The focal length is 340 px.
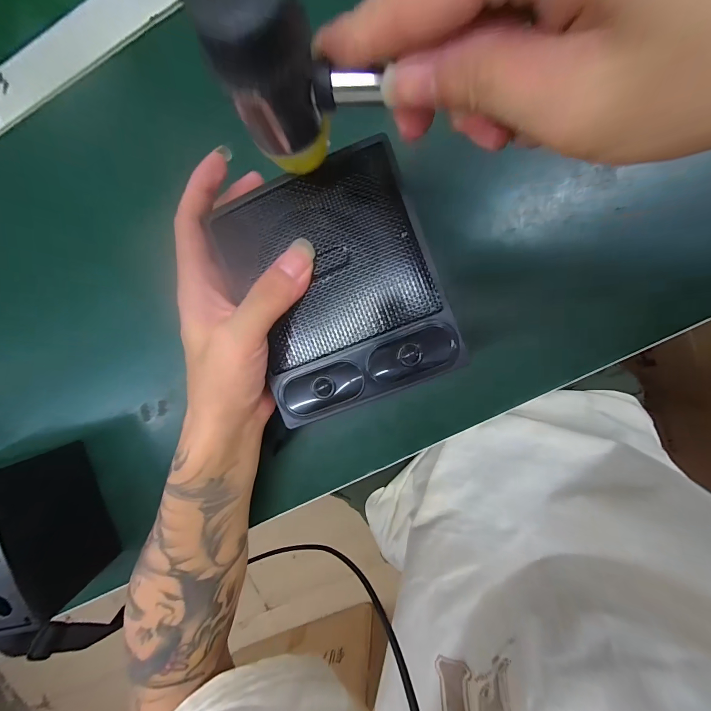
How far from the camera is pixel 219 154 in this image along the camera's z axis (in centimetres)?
20.2

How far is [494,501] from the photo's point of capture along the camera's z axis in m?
0.385

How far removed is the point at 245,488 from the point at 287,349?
0.122 m

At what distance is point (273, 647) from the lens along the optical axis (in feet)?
3.406

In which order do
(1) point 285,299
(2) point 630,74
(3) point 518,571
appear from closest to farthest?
(2) point 630,74
(1) point 285,299
(3) point 518,571

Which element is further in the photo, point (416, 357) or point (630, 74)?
point (416, 357)

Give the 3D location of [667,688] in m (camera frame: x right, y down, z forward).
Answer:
(0.168, 0.180, 0.183)

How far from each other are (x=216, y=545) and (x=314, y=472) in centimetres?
9.2

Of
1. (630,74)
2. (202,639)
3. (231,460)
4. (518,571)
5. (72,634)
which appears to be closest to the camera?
(630,74)

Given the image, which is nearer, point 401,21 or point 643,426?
point 401,21

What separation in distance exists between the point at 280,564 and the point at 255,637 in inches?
9.11

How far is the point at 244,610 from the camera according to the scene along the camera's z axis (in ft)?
3.692

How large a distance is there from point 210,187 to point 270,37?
124mm

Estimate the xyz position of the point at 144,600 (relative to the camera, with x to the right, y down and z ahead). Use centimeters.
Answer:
(-15.4, 17.8, 24.7)

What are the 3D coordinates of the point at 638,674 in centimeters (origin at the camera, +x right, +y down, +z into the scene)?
(16.1, 18.1, 19.3)

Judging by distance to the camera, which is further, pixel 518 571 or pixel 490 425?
pixel 490 425

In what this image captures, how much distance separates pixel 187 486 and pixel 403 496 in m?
0.323

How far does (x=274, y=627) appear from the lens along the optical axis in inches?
45.52

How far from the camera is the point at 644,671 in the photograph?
0.636 feet

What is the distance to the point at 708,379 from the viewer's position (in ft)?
1.757

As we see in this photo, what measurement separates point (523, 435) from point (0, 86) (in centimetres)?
60.4

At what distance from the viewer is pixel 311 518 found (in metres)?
1.027

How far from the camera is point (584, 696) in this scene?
195mm
